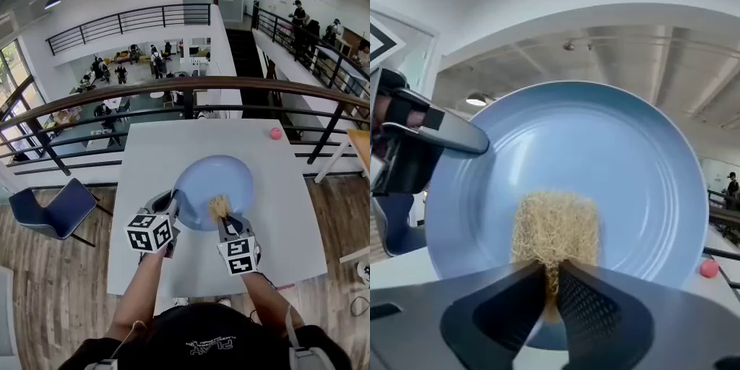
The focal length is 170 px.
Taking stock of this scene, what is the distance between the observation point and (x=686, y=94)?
3818 mm

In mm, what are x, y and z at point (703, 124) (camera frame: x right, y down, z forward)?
(5295, -2124, 4531)

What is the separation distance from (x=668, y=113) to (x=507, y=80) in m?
5.79

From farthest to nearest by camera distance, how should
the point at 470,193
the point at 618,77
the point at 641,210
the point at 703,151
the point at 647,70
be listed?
the point at 703,151
the point at 618,77
the point at 647,70
the point at 470,193
the point at 641,210

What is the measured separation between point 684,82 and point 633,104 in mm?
5315

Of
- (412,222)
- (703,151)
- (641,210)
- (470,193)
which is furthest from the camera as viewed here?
(703,151)

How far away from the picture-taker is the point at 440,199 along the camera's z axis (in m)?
0.15

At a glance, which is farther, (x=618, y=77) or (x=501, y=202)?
(x=618, y=77)

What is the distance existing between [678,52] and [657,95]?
81.34 inches

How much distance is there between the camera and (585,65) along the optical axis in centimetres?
365.8

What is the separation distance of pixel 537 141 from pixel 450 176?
10.6cm

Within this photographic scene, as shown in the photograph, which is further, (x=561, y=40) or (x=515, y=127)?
(x=561, y=40)

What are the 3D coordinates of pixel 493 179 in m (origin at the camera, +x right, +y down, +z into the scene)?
(-0.072, -0.006, 0.187)

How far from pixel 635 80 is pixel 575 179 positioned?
208.19 inches

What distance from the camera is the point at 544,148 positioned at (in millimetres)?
195

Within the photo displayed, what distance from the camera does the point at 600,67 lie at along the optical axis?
3710 mm

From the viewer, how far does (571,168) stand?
0.608ft

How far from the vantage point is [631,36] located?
7.375ft

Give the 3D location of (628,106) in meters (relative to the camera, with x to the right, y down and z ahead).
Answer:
(0.080, -0.086, 0.165)

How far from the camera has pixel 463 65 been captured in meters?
3.82

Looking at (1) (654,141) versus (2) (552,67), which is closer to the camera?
(1) (654,141)

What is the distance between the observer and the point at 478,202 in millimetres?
178

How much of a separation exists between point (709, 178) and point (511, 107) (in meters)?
7.05
